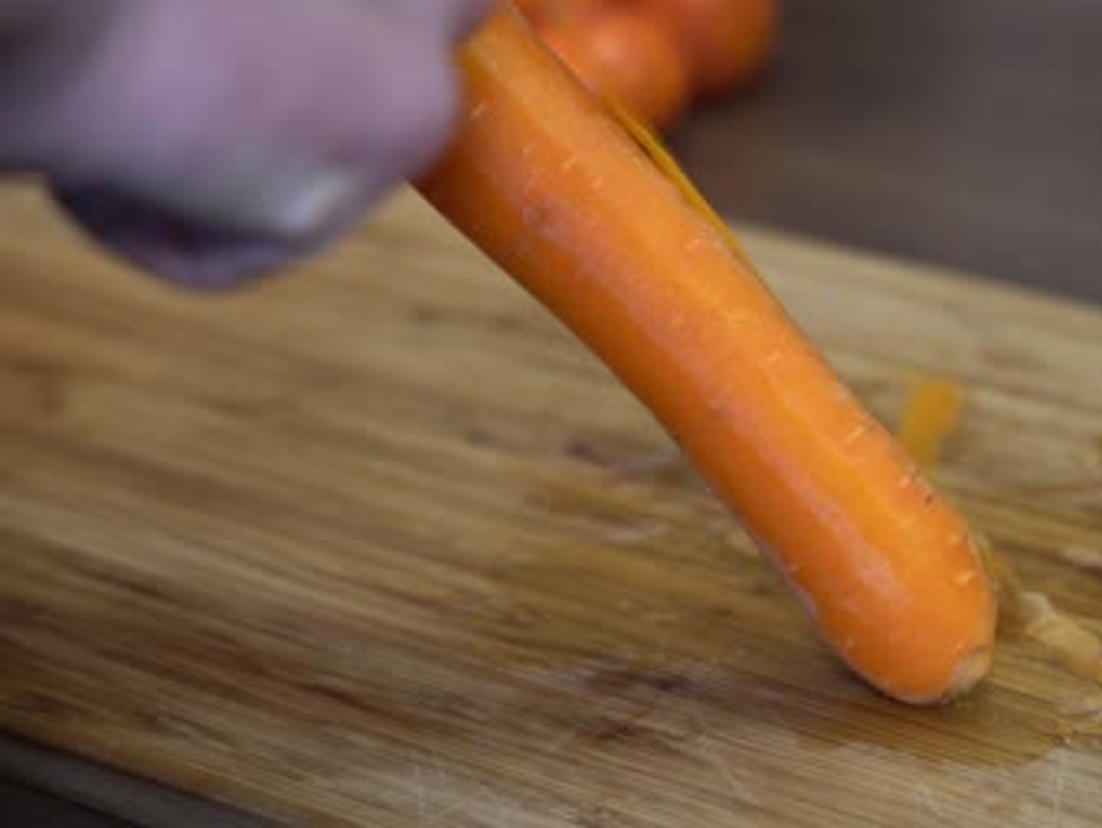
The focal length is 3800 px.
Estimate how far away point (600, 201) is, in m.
0.642
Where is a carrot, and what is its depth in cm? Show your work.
Pixel: (717, 364)
Edges: (462, 50), (979, 679)
Span in pixels = sqrt((979 - 462)**2 + (679 - 50)**2) = 814 px
True span ~ 13.9 cm
Depth = focal length * true span / span in pixels = 3800 * 13.9 / 814 = 64.9 cm
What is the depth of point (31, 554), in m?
0.709
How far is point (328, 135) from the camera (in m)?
0.536
